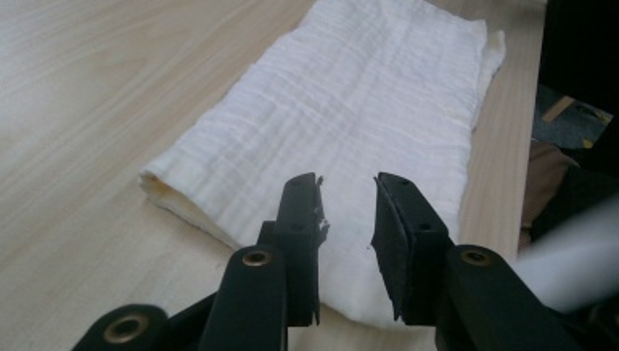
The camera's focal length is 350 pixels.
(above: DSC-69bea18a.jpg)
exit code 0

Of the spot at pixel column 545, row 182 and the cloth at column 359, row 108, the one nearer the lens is the cloth at column 359, row 108.
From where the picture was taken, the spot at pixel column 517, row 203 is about 20.0 centimetres away.
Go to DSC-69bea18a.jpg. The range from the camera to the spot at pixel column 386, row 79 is 24.5 centimetres.
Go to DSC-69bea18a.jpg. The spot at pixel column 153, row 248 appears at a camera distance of 14.8 centimetres.
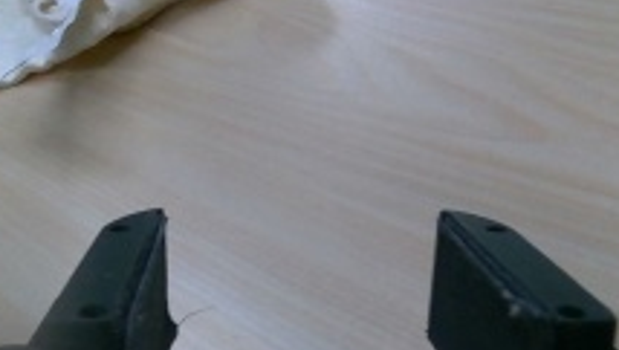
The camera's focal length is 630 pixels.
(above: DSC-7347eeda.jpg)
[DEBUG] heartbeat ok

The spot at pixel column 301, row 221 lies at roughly 18.5 centimetres from the camera.
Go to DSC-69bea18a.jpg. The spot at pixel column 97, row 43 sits 21.4 centimetres from the camera.
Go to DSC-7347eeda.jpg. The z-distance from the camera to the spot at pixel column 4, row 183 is 21.3 centimetres.
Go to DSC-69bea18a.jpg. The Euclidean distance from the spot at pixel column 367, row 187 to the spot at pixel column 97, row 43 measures 18.4 centimetres.
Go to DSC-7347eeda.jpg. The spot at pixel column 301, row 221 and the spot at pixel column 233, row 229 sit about 2.1 centimetres from each other.
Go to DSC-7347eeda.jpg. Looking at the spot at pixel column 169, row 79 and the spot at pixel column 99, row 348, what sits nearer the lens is the spot at pixel column 99, row 348.
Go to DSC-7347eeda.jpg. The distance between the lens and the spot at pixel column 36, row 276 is 18.2 centimetres.
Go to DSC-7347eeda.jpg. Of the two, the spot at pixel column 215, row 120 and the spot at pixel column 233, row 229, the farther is the spot at pixel column 215, row 120.
